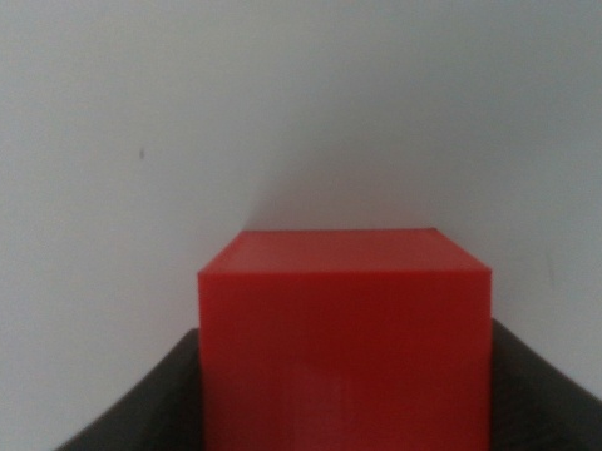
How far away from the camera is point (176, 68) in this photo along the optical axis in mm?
152

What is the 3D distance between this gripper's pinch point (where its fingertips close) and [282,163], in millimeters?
60

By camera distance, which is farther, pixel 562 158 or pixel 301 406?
pixel 562 158

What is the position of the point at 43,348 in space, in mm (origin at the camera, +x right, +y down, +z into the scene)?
(-69, 33, 157)

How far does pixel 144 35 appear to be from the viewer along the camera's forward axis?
0.151m

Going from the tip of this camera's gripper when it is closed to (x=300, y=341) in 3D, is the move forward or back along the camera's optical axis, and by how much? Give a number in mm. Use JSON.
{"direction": "back", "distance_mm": 21}

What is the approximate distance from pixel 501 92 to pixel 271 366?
0.100 meters

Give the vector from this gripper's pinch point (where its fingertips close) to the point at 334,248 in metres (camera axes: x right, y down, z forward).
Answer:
(-0.003, -0.026, 0.002)

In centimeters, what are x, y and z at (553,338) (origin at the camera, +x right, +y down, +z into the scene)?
(7.0, 3.2, 15.5)

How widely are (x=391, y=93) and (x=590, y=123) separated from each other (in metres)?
0.055

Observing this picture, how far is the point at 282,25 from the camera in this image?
0.151 m

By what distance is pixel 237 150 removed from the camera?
0.153 m

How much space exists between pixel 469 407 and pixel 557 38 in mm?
105

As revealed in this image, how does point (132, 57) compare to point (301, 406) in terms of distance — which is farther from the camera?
point (132, 57)

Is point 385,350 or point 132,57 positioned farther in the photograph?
point 132,57

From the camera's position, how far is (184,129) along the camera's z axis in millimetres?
153

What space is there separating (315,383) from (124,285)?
0.077 metres

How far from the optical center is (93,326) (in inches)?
6.15

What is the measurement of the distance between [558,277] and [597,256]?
0.040 ft

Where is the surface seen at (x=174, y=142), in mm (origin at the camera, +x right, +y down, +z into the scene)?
(-33, -22, 153)

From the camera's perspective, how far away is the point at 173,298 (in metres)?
0.155

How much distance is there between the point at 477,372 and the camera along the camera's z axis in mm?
101

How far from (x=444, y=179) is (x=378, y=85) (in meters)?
0.031

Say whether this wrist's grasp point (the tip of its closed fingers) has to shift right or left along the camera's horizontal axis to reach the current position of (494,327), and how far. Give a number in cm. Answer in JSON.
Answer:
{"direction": "right", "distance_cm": 2.8}

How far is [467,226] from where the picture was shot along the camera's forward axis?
154mm
